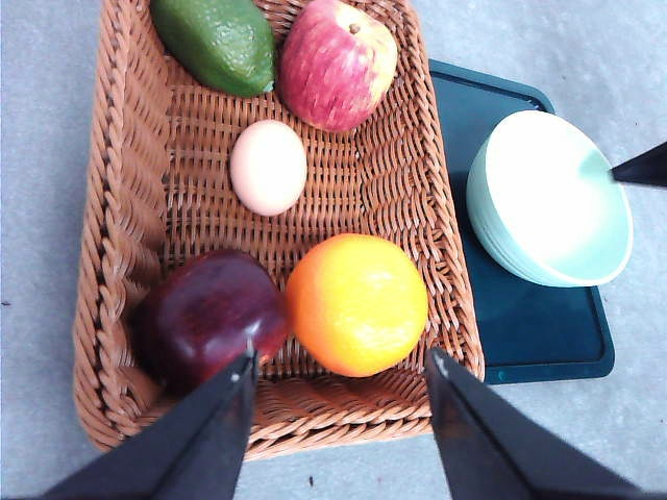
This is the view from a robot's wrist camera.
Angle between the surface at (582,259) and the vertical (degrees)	31 deg
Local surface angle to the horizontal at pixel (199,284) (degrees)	26 deg
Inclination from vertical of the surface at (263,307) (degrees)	70 deg
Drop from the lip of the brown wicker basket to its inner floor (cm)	5.6 cm
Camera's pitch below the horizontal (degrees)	60 deg
